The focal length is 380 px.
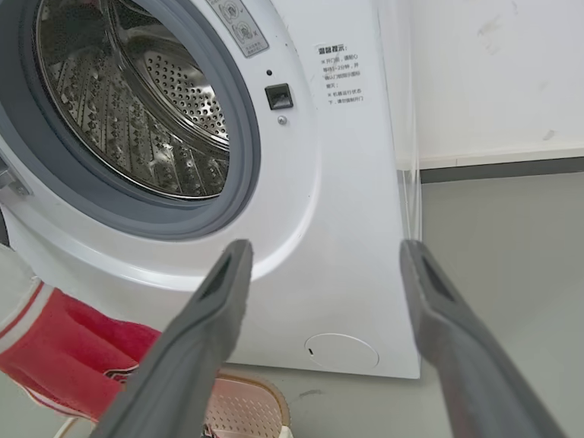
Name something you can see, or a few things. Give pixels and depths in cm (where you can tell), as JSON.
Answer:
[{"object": "garment", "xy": [63, 347]}, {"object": "basket", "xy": [261, 416], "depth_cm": 52.2}]

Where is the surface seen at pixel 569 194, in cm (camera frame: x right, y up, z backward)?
(64.5, 5.9, -82.0)

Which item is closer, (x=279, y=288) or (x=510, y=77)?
(x=279, y=288)

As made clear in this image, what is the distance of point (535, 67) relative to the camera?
76.9 cm

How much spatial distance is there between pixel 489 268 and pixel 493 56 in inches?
18.02

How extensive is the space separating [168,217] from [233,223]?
4.45 inches

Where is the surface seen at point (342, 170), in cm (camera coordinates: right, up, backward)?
(4.8, 4.7, -35.8)

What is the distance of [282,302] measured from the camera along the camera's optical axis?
1.690ft

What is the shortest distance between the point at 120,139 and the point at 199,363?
2.488 ft

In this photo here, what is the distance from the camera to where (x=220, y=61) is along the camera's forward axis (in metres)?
0.34

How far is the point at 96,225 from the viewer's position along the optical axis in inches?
21.65

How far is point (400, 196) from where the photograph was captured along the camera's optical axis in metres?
0.37

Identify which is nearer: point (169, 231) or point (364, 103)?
point (364, 103)

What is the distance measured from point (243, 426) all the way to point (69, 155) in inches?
18.53

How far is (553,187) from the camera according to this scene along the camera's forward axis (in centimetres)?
85.3

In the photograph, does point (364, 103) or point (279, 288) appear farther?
point (279, 288)

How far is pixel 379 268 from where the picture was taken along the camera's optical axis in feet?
1.40

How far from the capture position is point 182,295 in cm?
56.6
